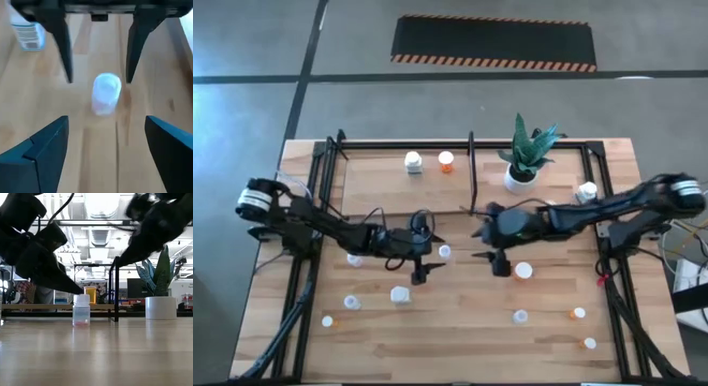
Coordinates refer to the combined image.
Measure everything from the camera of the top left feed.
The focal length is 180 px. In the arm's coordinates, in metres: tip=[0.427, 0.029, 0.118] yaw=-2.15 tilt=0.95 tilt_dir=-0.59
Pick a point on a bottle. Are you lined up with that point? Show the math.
Bottle: pixel (106, 93)
Spot straight below the gripper: (103, 167)
Error right in the image ≈ 0.001 m
Error up in the image ≈ 0.060 m
Image right, in the arm's axes = (cos(yaw), sin(yaw)) = (cos(-2.15), sin(-2.15)) = (-0.547, -0.837)
Image up, in the arm's axes = (-sin(yaw), cos(yaw)) = (0.837, -0.547)
Move = error right × image right + error up × image up = 0.001 × (-0.547, -0.837) + 0.060 × (0.837, -0.547) = (0.050, -0.034) m
Target = tip + move = (0.427, 0.029) + (0.050, -0.034) = (0.477, -0.005) m
Length of the move = √(0.050² + (-0.034)²) = 0.060 m
Lined up (within 0.02 m)? 0.060 ≥ 0.02, so no
